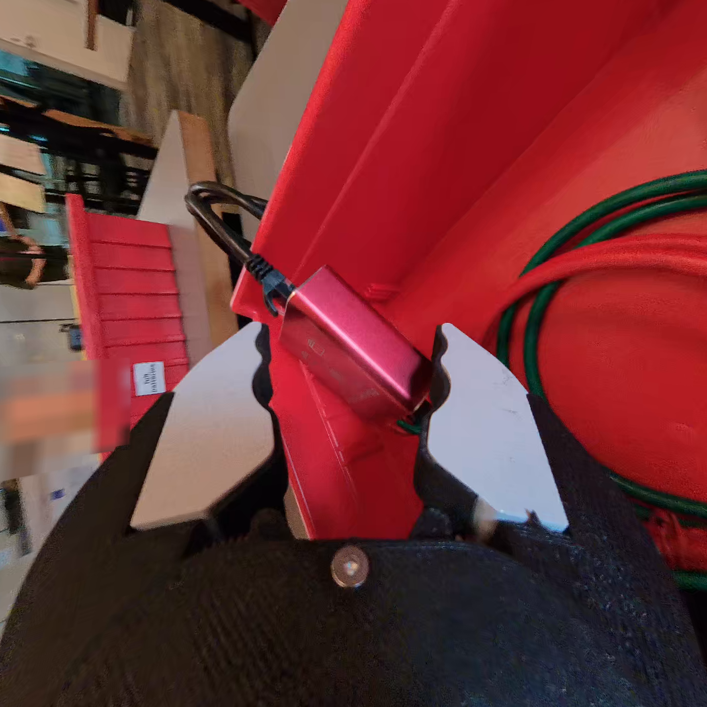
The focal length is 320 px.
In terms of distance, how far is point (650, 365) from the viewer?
0.12m

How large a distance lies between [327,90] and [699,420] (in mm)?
168

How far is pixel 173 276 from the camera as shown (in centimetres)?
43.6

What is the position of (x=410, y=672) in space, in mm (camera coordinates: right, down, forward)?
(7, 40, 41)

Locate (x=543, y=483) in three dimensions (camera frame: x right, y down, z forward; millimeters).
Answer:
(39, 27, 67)

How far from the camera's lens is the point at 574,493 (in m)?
0.07

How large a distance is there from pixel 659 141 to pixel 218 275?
0.36 m

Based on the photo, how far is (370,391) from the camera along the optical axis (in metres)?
0.13

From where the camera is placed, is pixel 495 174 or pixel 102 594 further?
pixel 495 174

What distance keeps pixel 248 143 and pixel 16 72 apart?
5700 mm

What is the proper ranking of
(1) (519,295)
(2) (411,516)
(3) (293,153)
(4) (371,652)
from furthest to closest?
(2) (411,516) > (1) (519,295) > (3) (293,153) > (4) (371,652)

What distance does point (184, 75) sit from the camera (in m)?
2.48

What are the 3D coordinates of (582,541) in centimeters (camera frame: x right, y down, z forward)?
(4.1, 3.3, 5.8)

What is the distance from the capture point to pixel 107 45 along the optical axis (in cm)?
353.8

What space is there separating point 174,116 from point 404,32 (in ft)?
1.28

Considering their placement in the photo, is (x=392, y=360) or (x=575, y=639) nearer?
(x=575, y=639)

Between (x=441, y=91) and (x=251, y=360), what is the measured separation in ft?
0.36

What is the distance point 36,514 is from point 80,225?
0.85 metres

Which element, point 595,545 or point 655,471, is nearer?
point 595,545

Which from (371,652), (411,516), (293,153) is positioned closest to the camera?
(371,652)

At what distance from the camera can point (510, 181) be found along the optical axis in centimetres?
15.2

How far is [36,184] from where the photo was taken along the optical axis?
1.86m

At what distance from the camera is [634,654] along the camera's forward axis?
4.5cm
